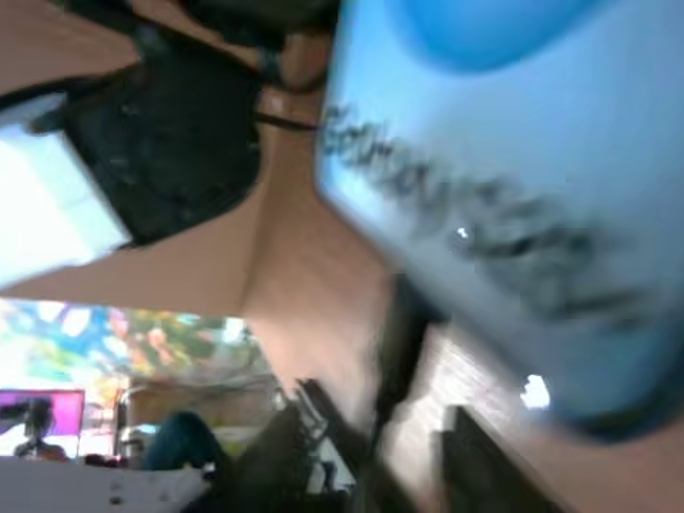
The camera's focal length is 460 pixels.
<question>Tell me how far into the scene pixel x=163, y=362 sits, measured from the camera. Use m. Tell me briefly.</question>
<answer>Pixel x=163, y=362 sits 2.398m from the camera.</answer>
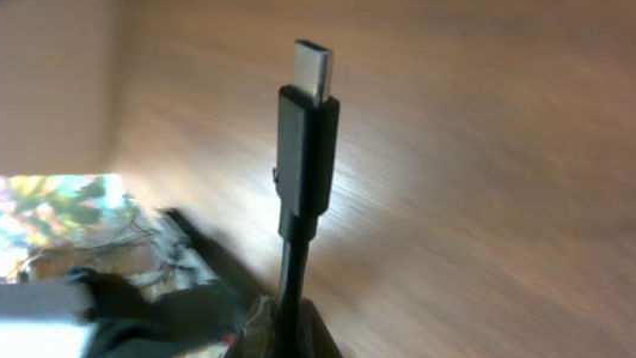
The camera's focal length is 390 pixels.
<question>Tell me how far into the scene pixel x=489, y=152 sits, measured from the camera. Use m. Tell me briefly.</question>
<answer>Pixel x=489, y=152 sits 0.220m from the camera.</answer>
